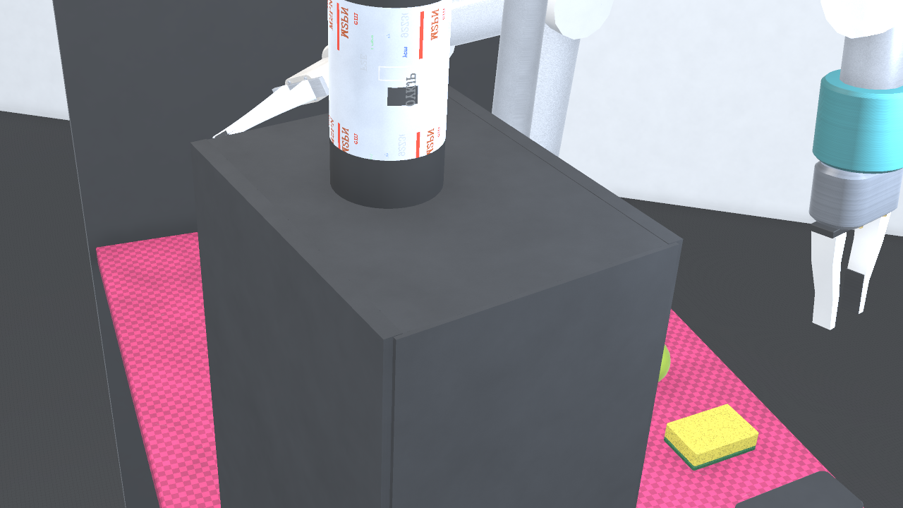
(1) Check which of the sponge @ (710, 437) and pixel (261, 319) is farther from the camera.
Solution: the sponge @ (710, 437)
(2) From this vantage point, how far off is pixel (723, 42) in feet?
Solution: roughly 11.7 ft
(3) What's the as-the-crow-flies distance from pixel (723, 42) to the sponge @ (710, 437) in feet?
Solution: roughly 8.0 ft
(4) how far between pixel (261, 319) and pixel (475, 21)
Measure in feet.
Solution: roughly 2.2 ft
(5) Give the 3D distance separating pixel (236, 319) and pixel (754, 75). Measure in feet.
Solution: roughly 9.6 ft
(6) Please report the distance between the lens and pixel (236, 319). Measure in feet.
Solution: roughly 3.1 ft
